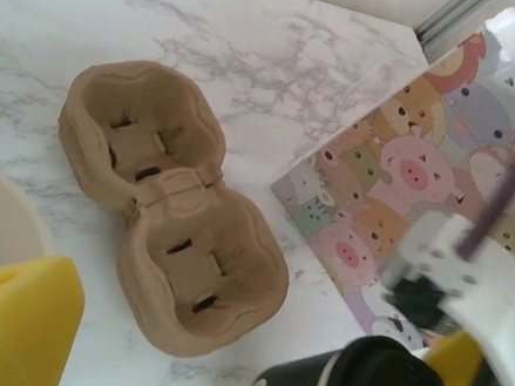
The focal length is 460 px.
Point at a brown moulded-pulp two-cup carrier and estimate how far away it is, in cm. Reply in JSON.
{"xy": [175, 203], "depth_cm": 31.8}
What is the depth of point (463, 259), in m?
0.184
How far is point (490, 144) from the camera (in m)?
0.318
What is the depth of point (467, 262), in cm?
18.5
